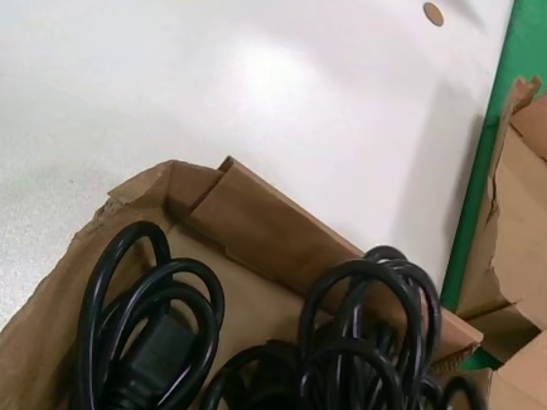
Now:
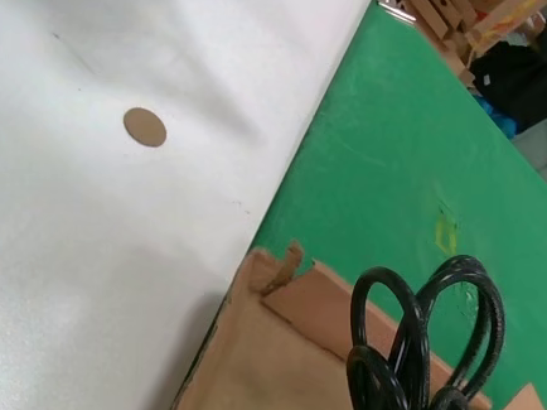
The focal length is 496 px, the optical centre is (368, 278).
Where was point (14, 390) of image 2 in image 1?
[413, 140]
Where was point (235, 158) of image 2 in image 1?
[476, 37]
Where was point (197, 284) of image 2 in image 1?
[471, 108]
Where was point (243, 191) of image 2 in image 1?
[483, 58]
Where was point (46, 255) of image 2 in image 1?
[410, 78]
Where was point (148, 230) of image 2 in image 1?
[445, 73]
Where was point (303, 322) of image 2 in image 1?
[532, 135]
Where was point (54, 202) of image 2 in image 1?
[407, 51]
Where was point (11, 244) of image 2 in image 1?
[397, 70]
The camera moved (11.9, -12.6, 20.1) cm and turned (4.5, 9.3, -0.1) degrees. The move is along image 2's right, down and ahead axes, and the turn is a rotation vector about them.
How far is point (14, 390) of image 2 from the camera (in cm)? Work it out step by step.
Match in image 1: (413, 140)
Lens distortion: small
Without the rotation = (413, 140) rotated by (-4.5, -9.3, 0.1) degrees = (332, 181)
Disparity in x = 332 − 14 = 318 px
Pixels from centre = 332 − 368 = -36 px
Depth = (focal length × move right − pixels from centre × move ahead) ÷ disparity = (496 × 11.9 − (-36) × 20.1) ÷ 318 = (5902.4 − (-723.6)) ÷ 318 = 6626 ÷ 318 = 20.8 cm
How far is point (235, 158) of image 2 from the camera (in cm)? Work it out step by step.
Match in image 1: (476, 37)
Lens distortion: small
Without the rotation = (476, 37) rotated by (-4.5, -9.3, 0.1) degrees = (392, 88)
Disparity in x = 392 − 235 = 157 px
Pixels from centre = 392 − 368 = 24 px
Depth = (focal length × move right − pixels from centre × move ahead) ÷ disparity = (496 × 11.9 − 24 × 20.1) ÷ 157 = (5902.4 − 482.4) ÷ 157 = 5420 ÷ 157 = 34.5 cm
